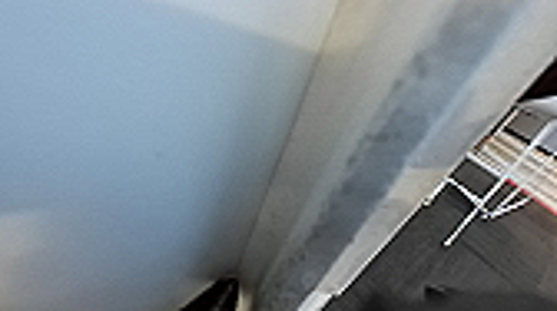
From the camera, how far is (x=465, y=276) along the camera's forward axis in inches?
56.53

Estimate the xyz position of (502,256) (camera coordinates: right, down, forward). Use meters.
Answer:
(1.231, 0.503, 1.595)

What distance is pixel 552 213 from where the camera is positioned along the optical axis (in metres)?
2.028

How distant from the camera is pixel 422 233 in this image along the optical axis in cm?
159.7

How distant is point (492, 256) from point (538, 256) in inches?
13.08

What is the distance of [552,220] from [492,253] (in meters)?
0.769

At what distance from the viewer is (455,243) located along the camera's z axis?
159.4 cm

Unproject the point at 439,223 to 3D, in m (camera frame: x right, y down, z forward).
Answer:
(0.938, 0.341, 1.687)

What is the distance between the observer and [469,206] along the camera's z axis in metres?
1.866

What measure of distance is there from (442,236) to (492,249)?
0.285 metres

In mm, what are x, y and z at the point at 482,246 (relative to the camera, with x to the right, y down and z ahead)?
(1140, 456, 1621)

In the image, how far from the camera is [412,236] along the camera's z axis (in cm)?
156.3

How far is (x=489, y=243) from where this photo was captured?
1.652 metres

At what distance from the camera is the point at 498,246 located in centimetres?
165.1

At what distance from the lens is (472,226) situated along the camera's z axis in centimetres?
173.2
